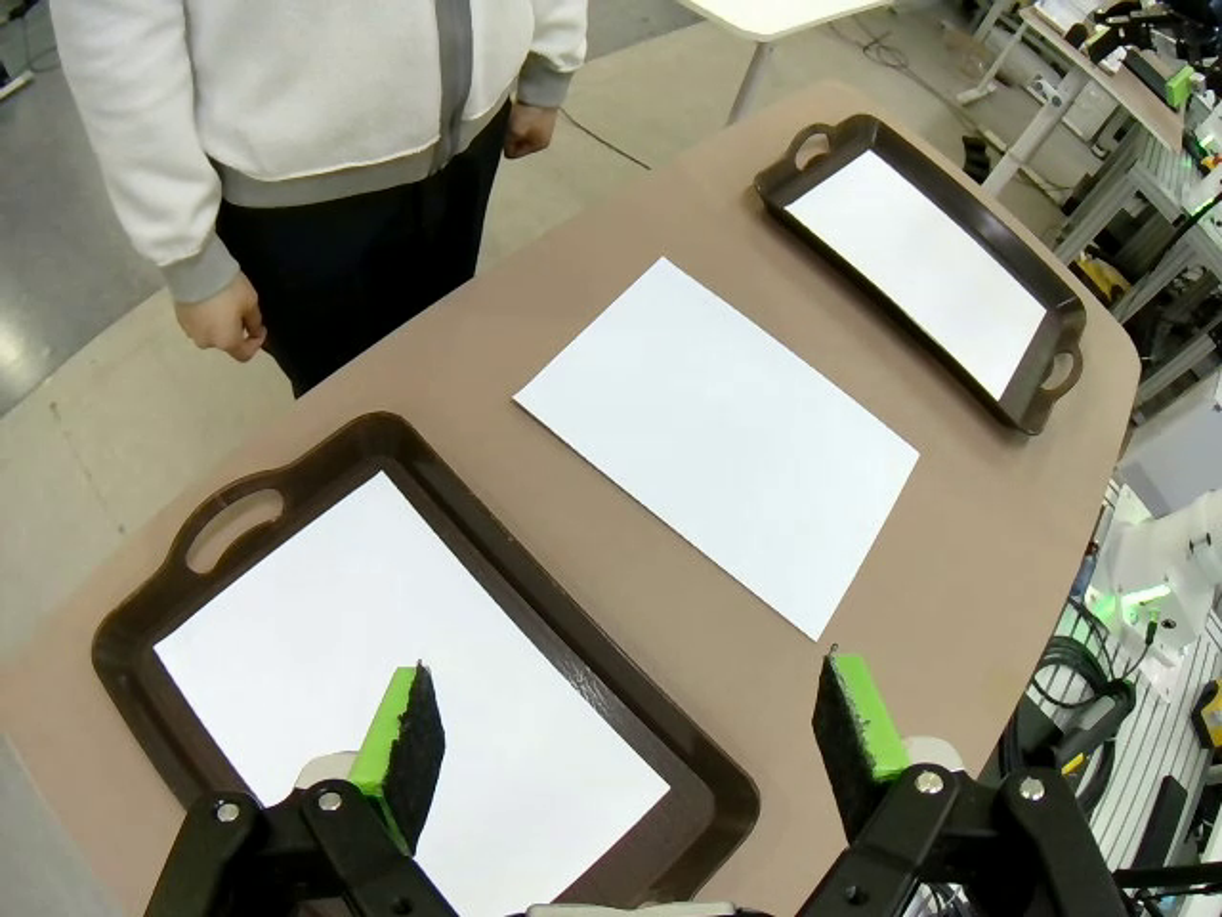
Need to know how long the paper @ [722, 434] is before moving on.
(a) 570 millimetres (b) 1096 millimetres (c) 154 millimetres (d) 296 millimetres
(d) 296 millimetres
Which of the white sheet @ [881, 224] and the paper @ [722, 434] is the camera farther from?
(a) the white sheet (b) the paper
(a) the white sheet
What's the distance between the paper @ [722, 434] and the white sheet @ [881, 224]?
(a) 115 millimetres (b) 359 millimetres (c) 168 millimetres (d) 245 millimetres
(b) 359 millimetres
